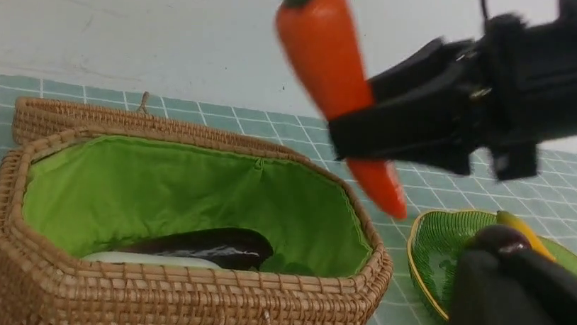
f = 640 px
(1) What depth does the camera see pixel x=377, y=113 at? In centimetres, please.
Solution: 33.8 centimetres
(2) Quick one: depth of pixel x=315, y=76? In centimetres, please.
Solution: 35.0 centimetres
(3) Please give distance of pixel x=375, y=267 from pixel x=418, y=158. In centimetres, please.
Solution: 12.6 centimetres
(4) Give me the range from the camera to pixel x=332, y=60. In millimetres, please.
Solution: 345 millimetres
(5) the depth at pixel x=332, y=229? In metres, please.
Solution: 0.502 metres
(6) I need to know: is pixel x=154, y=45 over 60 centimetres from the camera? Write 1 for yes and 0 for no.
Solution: 1
